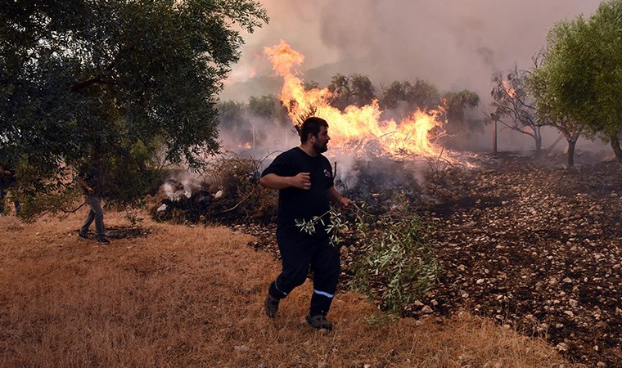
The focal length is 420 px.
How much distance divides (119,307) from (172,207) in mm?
9505

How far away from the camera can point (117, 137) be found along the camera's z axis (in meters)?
7.72

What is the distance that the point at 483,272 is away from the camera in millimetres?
8492

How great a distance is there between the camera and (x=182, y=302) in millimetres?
7199

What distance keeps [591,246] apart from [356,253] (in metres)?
5.36

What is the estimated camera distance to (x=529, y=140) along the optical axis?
147 feet

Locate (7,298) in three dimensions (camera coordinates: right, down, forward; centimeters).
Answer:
(-540, 203, 745)

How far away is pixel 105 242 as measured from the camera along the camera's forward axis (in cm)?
1183

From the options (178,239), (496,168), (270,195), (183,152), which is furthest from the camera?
(496,168)

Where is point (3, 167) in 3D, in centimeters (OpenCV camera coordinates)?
(-709, -39, 966)

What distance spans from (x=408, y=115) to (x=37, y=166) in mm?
36149

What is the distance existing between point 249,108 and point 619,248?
50703 mm

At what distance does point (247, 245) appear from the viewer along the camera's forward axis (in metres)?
11.5

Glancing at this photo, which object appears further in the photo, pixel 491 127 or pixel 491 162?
pixel 491 127

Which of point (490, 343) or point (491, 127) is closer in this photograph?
point (490, 343)

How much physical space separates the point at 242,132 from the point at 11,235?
4215 cm

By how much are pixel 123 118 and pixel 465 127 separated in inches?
1684

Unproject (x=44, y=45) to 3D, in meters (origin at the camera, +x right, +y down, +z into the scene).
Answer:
(-4.77, -2.48, 7.50)

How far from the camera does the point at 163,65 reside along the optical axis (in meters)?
7.81

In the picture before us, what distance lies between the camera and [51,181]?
7.68m

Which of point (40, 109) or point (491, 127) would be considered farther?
point (491, 127)

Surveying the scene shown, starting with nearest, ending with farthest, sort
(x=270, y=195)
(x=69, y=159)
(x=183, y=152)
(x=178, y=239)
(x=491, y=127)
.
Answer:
(x=69, y=159), (x=183, y=152), (x=178, y=239), (x=270, y=195), (x=491, y=127)

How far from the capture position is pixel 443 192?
1689 cm
